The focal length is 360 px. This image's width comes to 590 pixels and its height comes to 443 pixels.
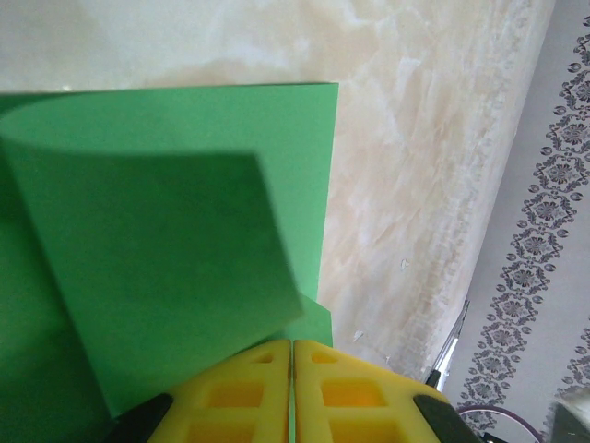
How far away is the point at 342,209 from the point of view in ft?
0.36

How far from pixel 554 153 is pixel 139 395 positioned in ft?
2.16

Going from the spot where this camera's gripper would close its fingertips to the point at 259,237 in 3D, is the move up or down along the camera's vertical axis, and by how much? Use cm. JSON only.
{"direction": "up", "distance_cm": 3.2}

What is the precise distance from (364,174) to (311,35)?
5.2cm

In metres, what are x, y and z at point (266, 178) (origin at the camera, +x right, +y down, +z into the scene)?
(-0.004, -0.009, 0.073)

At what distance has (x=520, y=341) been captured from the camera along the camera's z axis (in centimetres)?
62.2

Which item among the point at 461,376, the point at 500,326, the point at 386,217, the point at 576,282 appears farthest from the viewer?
the point at 461,376

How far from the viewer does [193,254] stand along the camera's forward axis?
6.2 centimetres

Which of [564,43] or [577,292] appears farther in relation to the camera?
[577,292]

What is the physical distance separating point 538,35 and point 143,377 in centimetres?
53.6

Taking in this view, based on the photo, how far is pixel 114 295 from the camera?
52mm

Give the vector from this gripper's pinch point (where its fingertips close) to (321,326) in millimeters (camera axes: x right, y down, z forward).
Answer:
(9, -4, 14)

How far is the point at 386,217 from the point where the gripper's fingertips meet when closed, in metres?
0.07

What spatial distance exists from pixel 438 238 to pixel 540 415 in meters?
0.60

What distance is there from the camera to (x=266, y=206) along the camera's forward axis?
0.247 feet

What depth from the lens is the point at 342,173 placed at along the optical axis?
4.10 inches

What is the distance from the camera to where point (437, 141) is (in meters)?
0.18

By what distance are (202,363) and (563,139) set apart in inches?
25.41

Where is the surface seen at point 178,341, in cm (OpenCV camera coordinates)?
(-2.0, 2.1, 6.5)

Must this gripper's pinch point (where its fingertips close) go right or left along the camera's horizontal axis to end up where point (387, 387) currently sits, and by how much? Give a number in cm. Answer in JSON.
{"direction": "right", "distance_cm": 1.7}

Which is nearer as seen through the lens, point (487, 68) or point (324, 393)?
point (324, 393)

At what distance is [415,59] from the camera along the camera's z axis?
0.412ft

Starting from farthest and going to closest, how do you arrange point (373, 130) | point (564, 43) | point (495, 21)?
point (564, 43) > point (495, 21) > point (373, 130)

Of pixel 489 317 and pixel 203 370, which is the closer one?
pixel 203 370

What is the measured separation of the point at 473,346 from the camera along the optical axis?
670mm

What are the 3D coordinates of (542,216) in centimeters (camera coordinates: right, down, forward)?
(40.1, -1.3, 56.7)

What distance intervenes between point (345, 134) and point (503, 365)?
0.72 m
